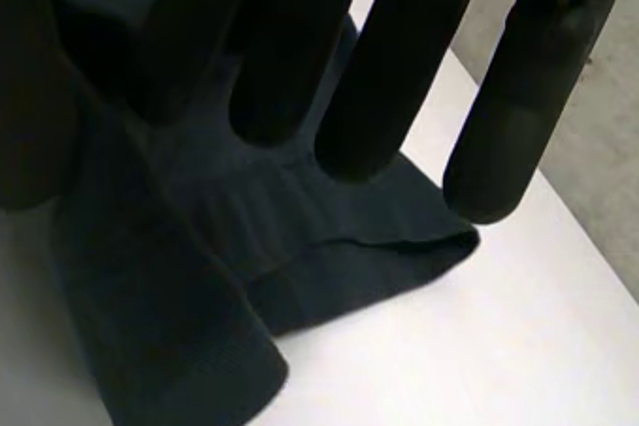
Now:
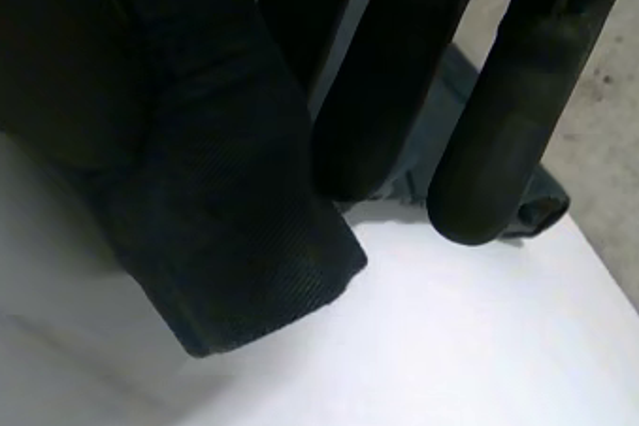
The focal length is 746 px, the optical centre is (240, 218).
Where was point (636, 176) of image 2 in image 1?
[617, 152]
